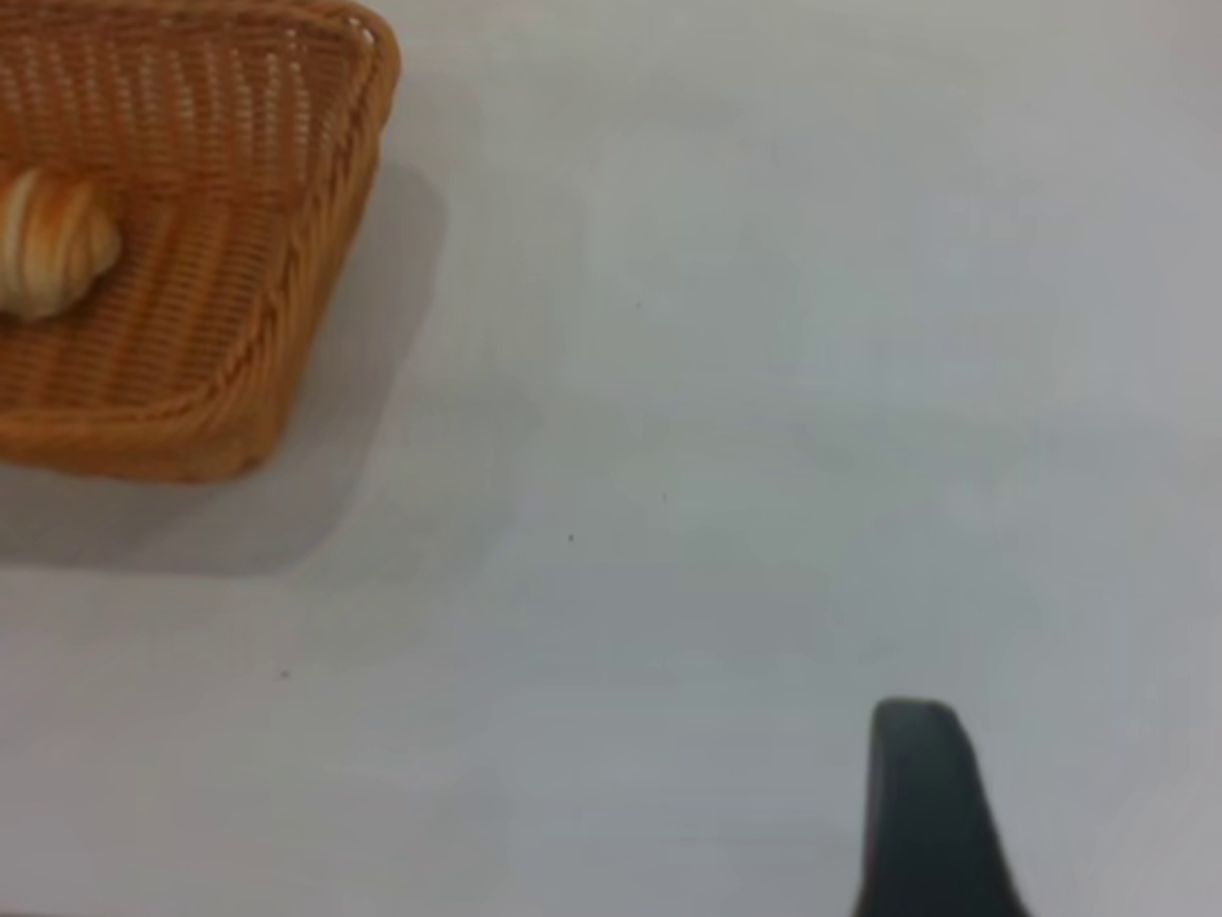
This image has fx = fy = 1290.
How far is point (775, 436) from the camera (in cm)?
49.9
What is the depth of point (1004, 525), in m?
0.48
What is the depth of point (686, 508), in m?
0.48
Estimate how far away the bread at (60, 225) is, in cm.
49.7
